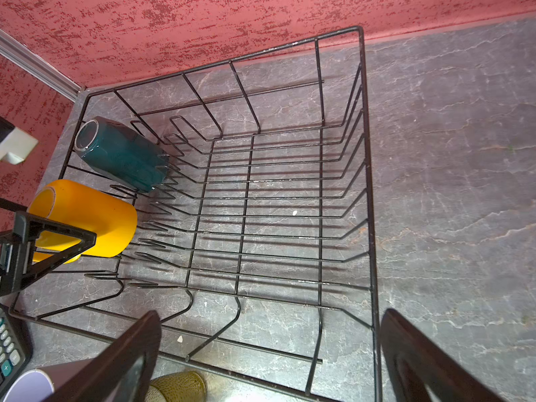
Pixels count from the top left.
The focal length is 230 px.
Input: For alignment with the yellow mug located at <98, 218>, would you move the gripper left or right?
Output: Left
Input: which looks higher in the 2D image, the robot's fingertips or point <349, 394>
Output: The robot's fingertips
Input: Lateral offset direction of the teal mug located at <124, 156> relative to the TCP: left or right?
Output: Left
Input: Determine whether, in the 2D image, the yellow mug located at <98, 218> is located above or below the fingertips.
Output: Above
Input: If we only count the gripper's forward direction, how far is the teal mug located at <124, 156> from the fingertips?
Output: 25 centimeters
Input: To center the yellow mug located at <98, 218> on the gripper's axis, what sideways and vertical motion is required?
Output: Left: 22 centimeters, down: 6 centimeters
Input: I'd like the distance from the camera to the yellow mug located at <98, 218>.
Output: 29 centimeters
